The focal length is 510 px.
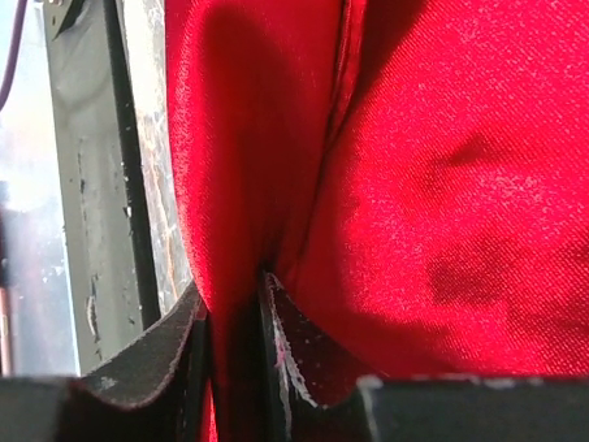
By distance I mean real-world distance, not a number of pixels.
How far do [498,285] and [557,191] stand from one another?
0.88 inches

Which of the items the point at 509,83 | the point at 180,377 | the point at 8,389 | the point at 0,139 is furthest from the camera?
the point at 0,139

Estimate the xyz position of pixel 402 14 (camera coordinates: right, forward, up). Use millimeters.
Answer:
(24, 117, 47)

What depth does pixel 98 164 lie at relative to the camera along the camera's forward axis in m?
0.281

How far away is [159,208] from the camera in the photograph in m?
0.220

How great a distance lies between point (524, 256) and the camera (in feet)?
0.339

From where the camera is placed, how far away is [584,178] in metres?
0.094

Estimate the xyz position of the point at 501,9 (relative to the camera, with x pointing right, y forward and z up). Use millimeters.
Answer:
(40, 102, 41)

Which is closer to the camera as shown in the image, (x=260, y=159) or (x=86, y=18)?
(x=260, y=159)

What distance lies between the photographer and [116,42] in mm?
261

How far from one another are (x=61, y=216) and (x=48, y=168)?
5.2cm

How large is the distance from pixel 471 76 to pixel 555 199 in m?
0.030

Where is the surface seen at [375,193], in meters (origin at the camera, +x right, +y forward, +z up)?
(0.020, 0.128, 0.007)

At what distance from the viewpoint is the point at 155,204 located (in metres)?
0.224

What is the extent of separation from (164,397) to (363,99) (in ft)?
0.292

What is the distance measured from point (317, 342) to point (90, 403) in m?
0.063

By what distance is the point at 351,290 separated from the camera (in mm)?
137

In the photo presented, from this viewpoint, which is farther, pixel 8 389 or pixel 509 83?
pixel 509 83

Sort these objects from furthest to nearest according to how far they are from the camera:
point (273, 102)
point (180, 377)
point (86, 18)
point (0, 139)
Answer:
point (0, 139)
point (86, 18)
point (273, 102)
point (180, 377)

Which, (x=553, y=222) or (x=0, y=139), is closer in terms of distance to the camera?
(x=553, y=222)

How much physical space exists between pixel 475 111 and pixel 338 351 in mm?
56

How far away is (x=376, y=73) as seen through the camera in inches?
4.89

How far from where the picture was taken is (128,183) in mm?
251
